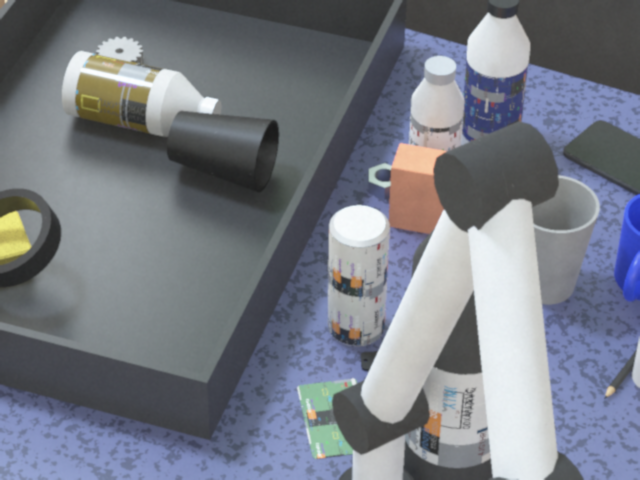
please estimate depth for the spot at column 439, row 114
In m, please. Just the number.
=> 1.69
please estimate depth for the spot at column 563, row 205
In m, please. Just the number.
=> 1.63
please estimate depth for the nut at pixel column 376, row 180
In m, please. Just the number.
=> 1.74
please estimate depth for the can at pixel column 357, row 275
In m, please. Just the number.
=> 1.53
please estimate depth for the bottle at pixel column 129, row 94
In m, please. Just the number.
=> 1.77
